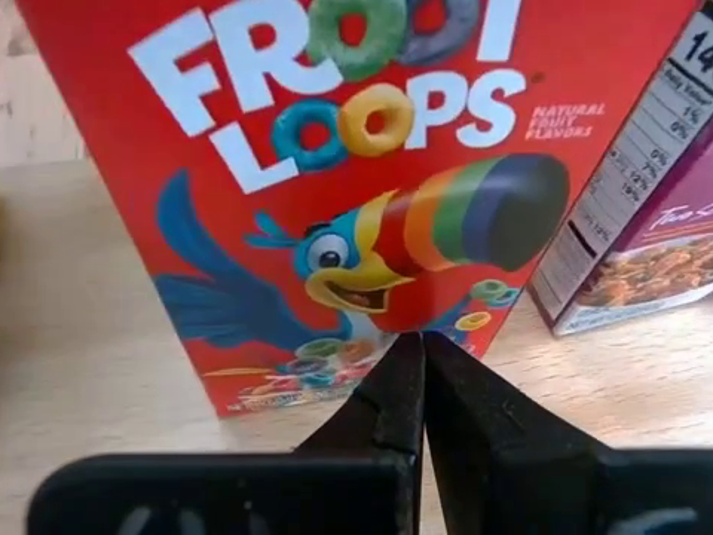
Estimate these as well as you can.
Please report the distance between the lens and point (510, 369). Answer: Its depth is about 13.9 centimeters.
Please report the distance between the lens and point (486, 320). Answer: Its depth is about 10.7 centimeters.
Please report the distance between the lens and point (392, 407). Answer: Its depth is about 6.9 centimeters.
Please report the distance between the lens and point (333, 186). Answer: Its depth is about 6.3 centimeters.
Please report the distance between the lens and point (149, 338). Answer: Its depth is about 13.9 centimeters.
Please report the distance between the lens and point (167, 440). Answer: Its depth is about 12.3 centimeters.
How far does the camera sit from point (176, 390)? Answer: The depth is 13.0 centimeters.
